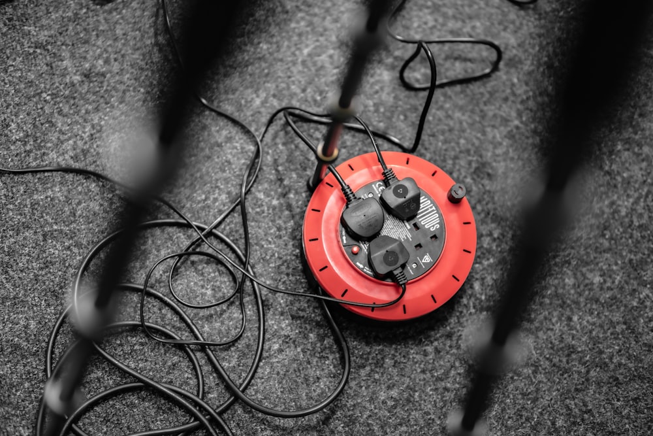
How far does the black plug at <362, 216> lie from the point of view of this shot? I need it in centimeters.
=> 116 centimetres or so.
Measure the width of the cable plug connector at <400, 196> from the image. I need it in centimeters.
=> Around 5 centimetres, I'd say.
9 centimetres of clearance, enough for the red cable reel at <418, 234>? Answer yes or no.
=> No
